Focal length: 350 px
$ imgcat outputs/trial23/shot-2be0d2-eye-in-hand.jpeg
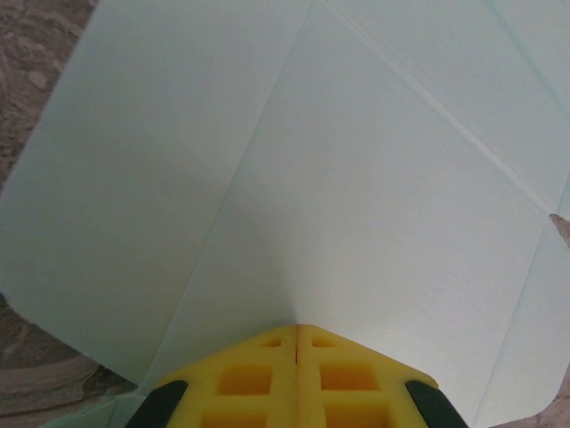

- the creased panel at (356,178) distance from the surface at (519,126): 8.2 cm
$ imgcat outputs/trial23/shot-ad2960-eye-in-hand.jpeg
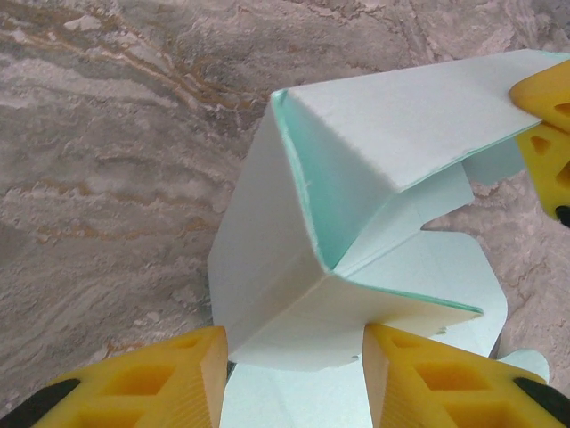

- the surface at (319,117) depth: 7.8 cm
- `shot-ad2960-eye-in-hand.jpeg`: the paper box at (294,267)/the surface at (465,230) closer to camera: the paper box at (294,267)
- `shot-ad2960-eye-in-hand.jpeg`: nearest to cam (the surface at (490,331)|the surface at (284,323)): the surface at (284,323)
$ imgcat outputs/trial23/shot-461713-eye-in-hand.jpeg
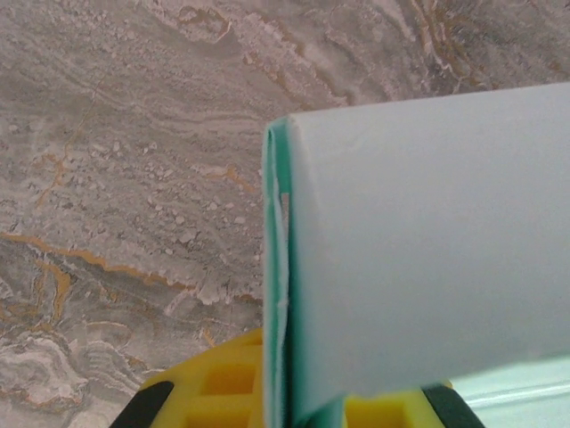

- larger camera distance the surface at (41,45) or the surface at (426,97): the surface at (426,97)
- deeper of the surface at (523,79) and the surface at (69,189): the surface at (523,79)
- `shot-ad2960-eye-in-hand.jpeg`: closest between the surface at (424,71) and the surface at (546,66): the surface at (424,71)
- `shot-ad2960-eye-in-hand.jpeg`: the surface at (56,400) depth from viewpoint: 5.8 cm
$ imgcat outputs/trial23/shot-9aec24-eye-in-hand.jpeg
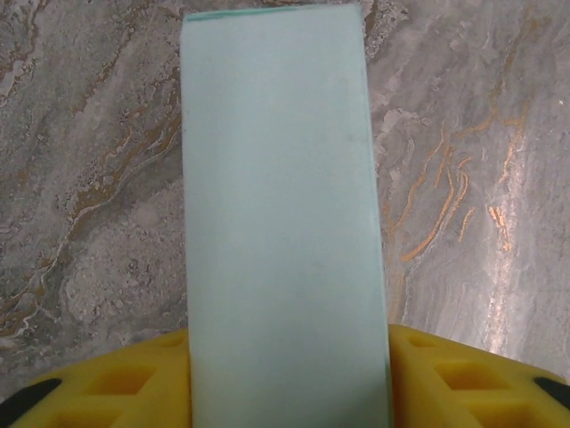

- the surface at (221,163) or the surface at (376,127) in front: the surface at (221,163)
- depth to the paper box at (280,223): 7.2 cm
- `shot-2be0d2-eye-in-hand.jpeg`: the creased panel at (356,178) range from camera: 9.9 cm
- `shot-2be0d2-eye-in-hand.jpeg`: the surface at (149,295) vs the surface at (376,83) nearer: the surface at (149,295)
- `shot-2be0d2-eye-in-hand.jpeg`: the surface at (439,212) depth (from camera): 11.8 cm
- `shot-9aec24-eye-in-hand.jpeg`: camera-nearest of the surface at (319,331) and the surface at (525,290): the surface at (319,331)
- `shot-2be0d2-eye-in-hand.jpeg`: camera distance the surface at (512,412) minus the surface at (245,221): 7.5 cm
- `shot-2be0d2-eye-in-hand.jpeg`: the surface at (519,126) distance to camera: 13.4 cm
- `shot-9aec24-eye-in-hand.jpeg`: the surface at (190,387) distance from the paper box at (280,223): 4.0 cm
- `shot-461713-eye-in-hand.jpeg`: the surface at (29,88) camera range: 13.3 cm
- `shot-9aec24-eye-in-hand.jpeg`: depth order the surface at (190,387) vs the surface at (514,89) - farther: the surface at (514,89)
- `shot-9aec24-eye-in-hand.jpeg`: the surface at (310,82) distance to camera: 7.4 cm
